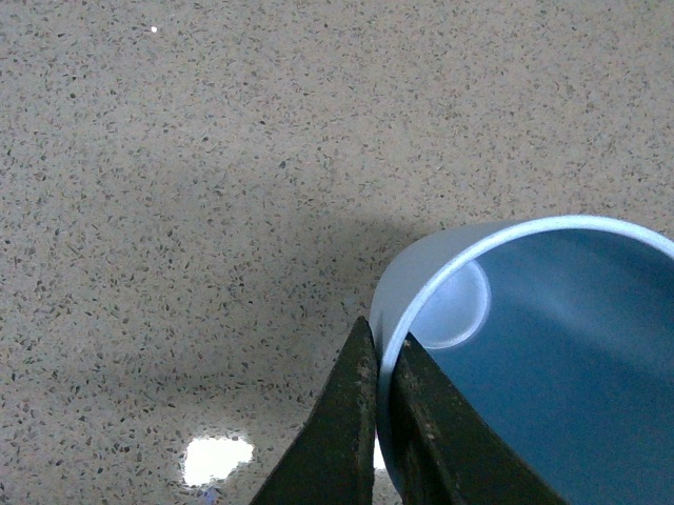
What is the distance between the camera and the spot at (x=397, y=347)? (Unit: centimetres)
8.3 centimetres
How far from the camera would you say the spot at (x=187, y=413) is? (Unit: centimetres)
17.7 centimetres
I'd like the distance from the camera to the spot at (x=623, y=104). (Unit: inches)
9.7 inches
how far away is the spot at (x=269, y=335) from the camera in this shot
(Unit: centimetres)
18.8 centimetres
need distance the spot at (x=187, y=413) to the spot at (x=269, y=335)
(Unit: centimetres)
4.7 centimetres
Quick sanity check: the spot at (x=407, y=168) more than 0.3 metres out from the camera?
no
